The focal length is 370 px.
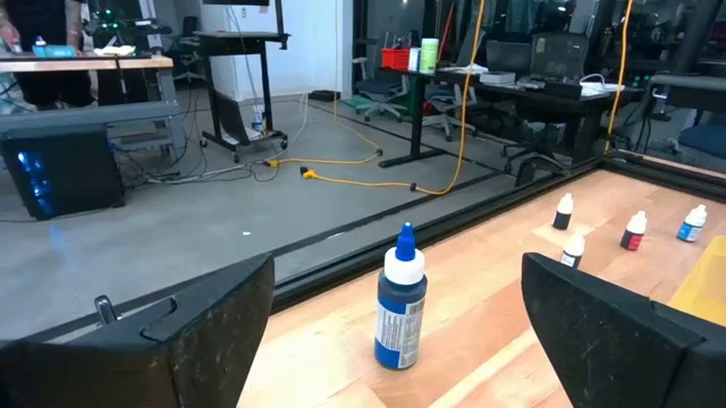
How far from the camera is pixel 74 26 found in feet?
7.190

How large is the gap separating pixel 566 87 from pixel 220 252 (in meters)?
1.956

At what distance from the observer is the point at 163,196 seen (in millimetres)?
2343

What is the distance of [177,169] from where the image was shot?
2.687m

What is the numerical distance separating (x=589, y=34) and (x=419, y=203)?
2.110 meters

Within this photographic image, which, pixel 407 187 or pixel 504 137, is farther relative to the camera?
pixel 504 137

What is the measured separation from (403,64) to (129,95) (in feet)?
6.267

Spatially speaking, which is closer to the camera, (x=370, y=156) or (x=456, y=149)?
(x=370, y=156)

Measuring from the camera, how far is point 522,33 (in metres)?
3.062

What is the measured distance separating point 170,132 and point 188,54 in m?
1.338

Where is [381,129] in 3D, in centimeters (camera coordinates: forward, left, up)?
(384.2, -16.1, 81.8)

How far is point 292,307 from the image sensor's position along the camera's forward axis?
0.338m

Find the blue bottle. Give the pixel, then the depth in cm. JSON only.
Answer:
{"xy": [399, 300], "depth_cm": 24.8}

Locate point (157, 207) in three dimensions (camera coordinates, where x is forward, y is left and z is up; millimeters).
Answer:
(2217, 1270, 0)

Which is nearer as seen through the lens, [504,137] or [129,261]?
[129,261]

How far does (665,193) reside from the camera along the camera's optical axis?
60.4cm

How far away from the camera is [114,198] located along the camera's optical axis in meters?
2.208

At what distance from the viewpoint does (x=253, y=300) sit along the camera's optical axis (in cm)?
9.0
